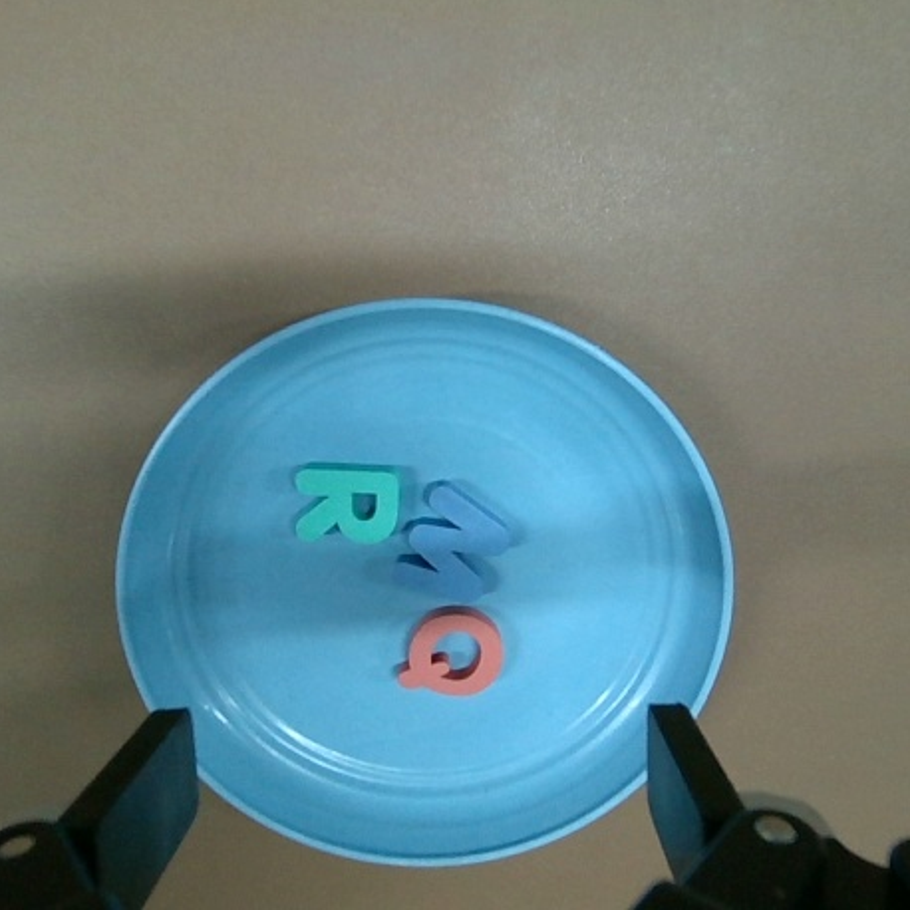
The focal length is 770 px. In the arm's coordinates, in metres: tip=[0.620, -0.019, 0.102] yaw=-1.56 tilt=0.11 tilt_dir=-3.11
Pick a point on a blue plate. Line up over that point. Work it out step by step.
Blue plate: pixel (273, 630)
Spot straight below the gripper: (437, 550)
Offset right in the picture ≈ -0.057 m
Offset up in the picture ≈ -0.030 m
Picture right, in the arm's axes = (cos(yaw), sin(yaw)) = (cos(-1.56), sin(-1.56)) = (0.011, -1.000)
Picture up, in the arm's axes = (-sin(yaw), cos(yaw)) = (1.000, 0.011)
Move = offset right × picture right + offset up × picture up = -0.057 × (0.011, -1.000) + (-0.030) × (1.000, 0.011) = (-0.031, 0.057) m
Goal = tip + move = (0.620, -0.019) + (-0.031, 0.057) = (0.589, 0.038) m
Length of the move = √((-0.031)² + 0.057²) = 0.065 m
Lined up to begin with (within 0.02 m)? 0.065 ≥ 0.02, so no
